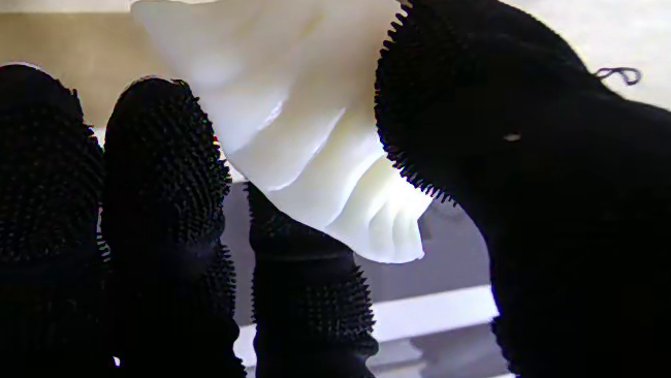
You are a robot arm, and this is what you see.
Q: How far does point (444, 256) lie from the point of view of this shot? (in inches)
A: about 18.7 inches
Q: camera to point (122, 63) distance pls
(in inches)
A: about 6.4 inches
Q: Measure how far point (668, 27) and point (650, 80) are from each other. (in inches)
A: about 4.9 inches
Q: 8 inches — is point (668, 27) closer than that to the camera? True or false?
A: false
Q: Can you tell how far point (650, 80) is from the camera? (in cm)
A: about 49.8 centimeters
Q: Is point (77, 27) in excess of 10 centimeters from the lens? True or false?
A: true
